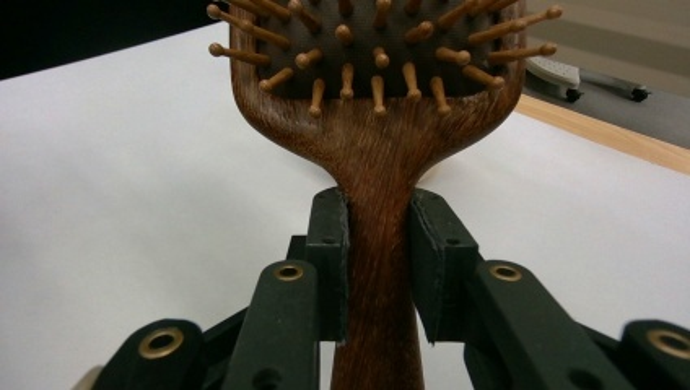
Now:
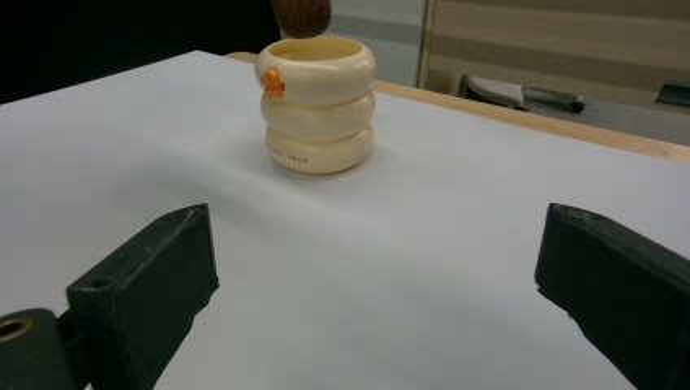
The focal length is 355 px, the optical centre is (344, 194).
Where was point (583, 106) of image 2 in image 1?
[646, 95]
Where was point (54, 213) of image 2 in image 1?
[119, 204]
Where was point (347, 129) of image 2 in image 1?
hidden
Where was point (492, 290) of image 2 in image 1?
hidden
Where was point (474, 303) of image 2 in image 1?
hidden
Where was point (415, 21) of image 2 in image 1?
out of view
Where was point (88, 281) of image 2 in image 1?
on the gripper
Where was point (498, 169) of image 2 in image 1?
[580, 199]
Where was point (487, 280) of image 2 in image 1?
hidden
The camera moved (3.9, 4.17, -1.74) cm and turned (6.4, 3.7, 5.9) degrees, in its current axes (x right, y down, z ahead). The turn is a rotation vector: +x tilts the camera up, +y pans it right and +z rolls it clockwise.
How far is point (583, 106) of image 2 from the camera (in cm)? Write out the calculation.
Same point in image 1: (646, 95)
Lens distortion: small
Corrected for the turn = (646, 95) rotated by (-6.4, -3.7, -5.9) degrees = (592, 113)
Shift in x = 592 - 583 = 9 px, too small to triangulate
Estimated depth: about 186.0 cm
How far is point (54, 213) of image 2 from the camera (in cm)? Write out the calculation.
Same point in image 1: (119, 204)
Lens distortion: small
Corrected for the turn = (119, 204) rotated by (-6.4, -3.7, -5.9) degrees = (87, 271)
Shift in y = 271 - 213 = 58 px
Pixels from centre = 271 - 194 = 77 px
Depth = (focal length * move down - pixels from centre * move ahead) / shift = (355 * 4.17 - 77 * (-1.74)) / 58 = (1480.35 - (-133.98)) / 58 = 1614.33 / 58 = 27.8 cm
